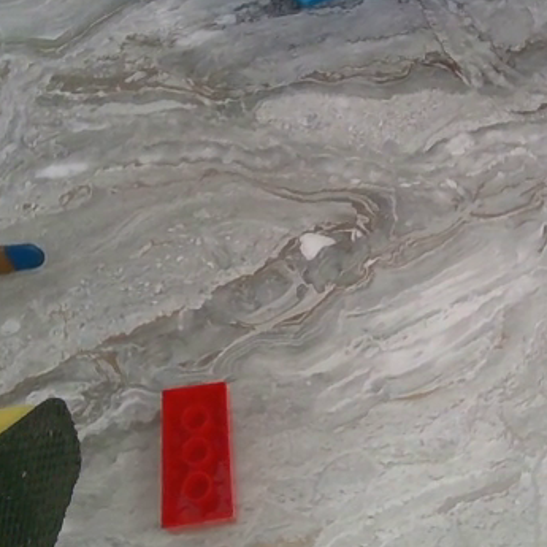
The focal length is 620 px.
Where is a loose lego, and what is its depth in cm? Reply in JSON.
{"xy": [197, 454], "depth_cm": 29.6}
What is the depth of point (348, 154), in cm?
43.7
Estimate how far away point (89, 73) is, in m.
0.472
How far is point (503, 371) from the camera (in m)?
0.349
